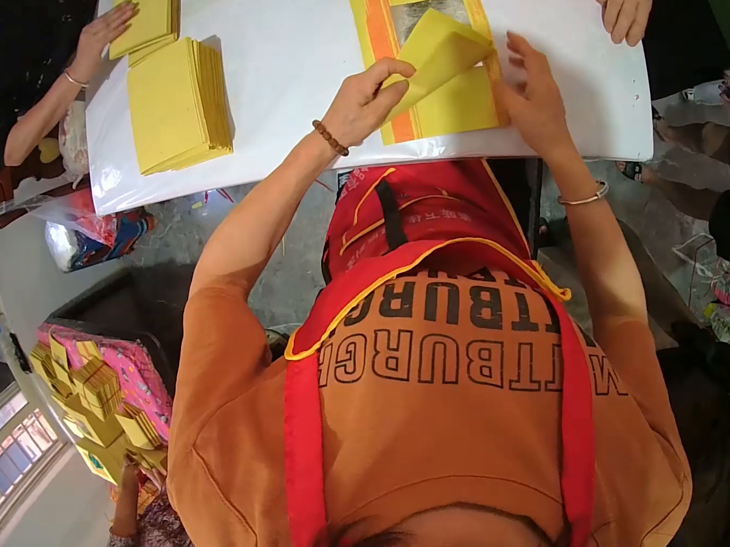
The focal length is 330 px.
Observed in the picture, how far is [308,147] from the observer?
32.0cm

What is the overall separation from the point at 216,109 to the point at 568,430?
0.494 meters

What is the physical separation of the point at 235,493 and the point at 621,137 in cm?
53.2

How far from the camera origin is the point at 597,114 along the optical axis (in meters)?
0.304

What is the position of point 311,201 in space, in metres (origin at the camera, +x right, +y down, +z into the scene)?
(-0.227, -0.300, 1.351)

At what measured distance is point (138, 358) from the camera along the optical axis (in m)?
0.859

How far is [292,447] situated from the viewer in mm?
165

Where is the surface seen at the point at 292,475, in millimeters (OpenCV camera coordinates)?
(-40, 109, 150)

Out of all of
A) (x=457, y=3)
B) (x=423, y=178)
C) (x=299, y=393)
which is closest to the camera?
(x=299, y=393)

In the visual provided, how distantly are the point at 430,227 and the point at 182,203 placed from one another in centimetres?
162.0

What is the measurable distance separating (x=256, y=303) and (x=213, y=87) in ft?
4.648

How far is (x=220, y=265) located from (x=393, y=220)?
243 millimetres

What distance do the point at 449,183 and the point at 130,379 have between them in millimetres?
1116

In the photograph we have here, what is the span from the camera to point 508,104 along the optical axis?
28.8cm

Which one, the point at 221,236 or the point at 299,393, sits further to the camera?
the point at 221,236

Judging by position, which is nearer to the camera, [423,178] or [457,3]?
[457,3]

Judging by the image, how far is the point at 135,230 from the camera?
4.957ft

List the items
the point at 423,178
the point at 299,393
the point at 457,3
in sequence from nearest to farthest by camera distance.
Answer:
the point at 299,393 < the point at 457,3 < the point at 423,178

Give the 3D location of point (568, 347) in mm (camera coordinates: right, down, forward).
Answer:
(125, 47, 172)

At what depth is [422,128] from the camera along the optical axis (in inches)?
14.19

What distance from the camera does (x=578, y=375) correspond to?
0.161 m

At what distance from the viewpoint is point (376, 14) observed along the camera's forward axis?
1.026ft
